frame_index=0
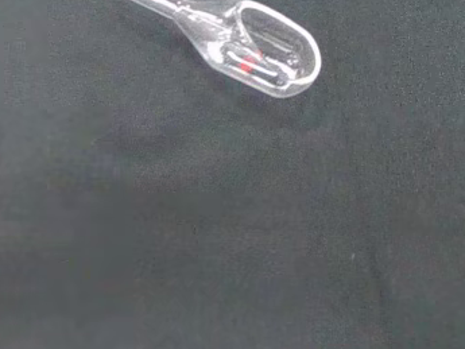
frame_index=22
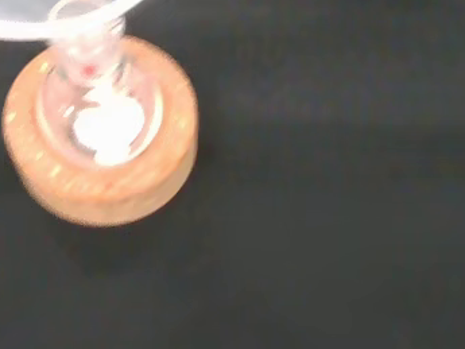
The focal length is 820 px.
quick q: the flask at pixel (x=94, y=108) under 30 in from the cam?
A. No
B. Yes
B.
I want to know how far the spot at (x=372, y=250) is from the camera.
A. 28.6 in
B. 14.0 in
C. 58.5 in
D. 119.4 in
B.
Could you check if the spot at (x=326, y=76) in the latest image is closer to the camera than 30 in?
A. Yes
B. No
A.
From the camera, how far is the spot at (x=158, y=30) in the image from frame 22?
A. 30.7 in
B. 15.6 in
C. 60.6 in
B.
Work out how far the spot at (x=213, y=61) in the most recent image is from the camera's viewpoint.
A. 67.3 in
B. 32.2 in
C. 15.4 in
C.
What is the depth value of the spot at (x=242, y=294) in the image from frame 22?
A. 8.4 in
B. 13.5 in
B.
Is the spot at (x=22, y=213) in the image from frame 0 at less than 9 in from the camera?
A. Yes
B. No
B.
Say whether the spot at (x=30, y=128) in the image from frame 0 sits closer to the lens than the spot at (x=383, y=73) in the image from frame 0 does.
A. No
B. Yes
B.
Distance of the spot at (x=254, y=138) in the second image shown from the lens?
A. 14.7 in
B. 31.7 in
A.
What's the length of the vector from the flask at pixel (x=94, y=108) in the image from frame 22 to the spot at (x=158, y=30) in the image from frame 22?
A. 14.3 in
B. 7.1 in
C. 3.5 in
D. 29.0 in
C.
